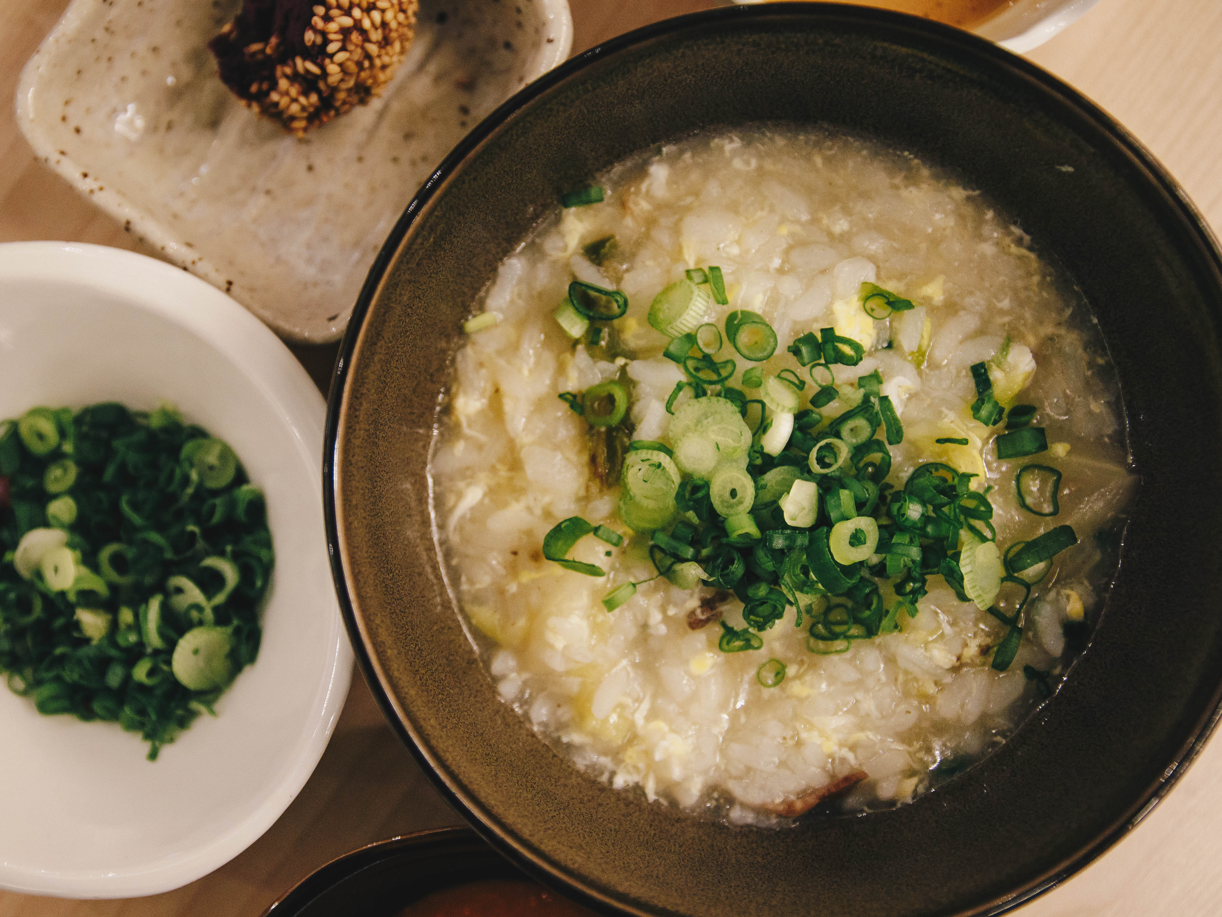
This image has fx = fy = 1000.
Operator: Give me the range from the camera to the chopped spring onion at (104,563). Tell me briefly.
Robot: 19.2 cm or so.
